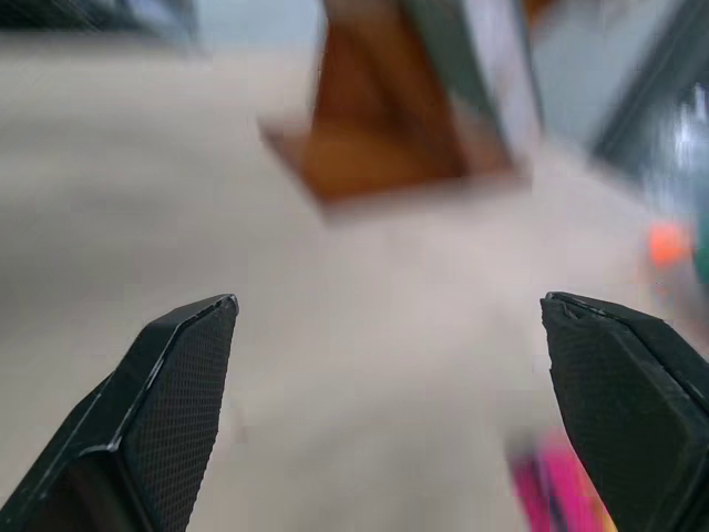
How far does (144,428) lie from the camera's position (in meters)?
0.060

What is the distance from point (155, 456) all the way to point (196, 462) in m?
0.016

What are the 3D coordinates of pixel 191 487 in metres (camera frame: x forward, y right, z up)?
(0.074, -0.027, -0.038)

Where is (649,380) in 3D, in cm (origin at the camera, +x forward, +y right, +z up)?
(6.5, 4.5, -1.7)

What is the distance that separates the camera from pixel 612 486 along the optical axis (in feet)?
0.235

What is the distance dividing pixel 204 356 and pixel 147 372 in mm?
19

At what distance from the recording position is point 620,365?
69mm

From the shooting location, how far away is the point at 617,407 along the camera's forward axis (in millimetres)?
71

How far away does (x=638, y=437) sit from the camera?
0.219 feet

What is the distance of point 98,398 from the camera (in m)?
0.063

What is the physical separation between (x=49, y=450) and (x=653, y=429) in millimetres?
86

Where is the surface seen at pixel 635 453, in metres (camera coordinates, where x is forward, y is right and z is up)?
(0.067, 0.045, -0.029)

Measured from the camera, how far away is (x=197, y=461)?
0.077 metres

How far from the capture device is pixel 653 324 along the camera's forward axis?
0.240 feet

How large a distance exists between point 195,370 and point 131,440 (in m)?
0.021

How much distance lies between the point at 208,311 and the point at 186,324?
1.3 cm

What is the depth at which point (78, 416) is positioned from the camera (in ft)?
0.203
